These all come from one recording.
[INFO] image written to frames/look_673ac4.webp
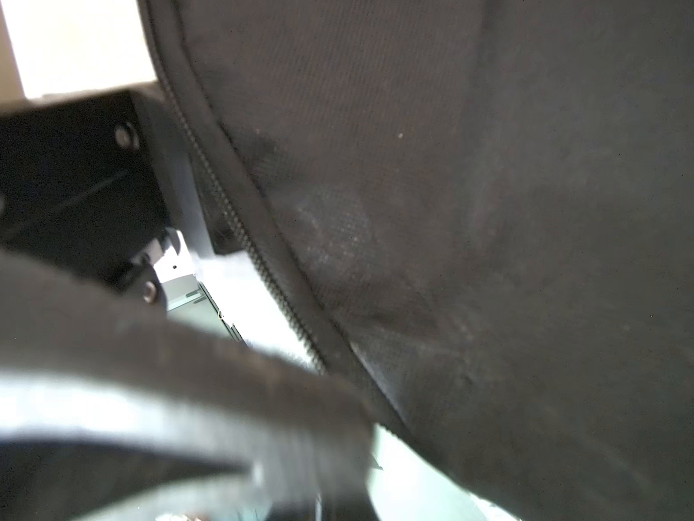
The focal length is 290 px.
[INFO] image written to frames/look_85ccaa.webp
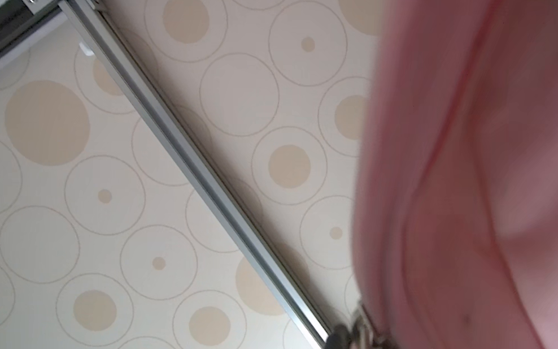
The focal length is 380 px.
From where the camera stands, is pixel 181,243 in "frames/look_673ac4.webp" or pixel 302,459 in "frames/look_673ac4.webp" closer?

pixel 302,459 in "frames/look_673ac4.webp"

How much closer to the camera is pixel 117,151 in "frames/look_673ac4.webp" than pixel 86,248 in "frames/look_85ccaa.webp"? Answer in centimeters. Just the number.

48.5

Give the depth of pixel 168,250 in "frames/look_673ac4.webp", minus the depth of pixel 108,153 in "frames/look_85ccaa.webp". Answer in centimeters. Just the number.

-42.7

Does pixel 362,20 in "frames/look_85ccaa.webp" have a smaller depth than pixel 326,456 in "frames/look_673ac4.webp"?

no

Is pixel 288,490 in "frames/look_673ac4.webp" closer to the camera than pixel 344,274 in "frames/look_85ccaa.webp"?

yes

